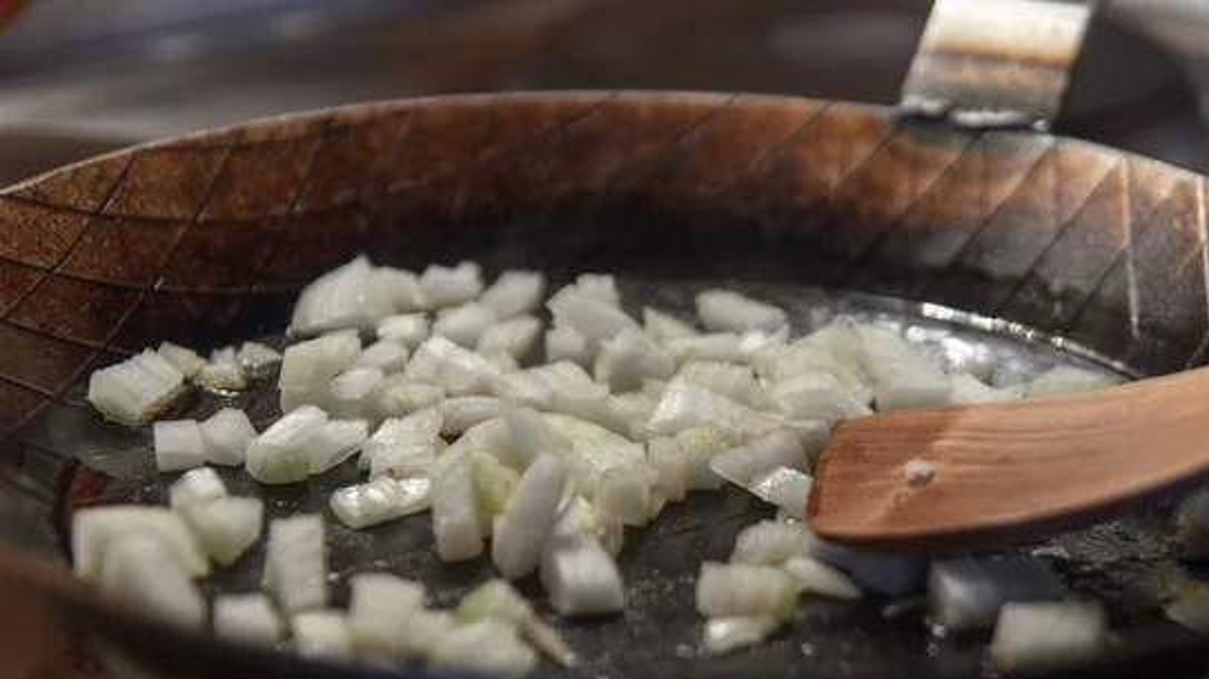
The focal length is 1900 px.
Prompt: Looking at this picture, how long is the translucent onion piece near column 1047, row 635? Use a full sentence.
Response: A ruler laid along the translucent onion piece near column 1047, row 635 would read about 0.7 inches.

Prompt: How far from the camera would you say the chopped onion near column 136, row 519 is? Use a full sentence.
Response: The chopped onion near column 136, row 519 appears at a camera distance of 11.2 inches.

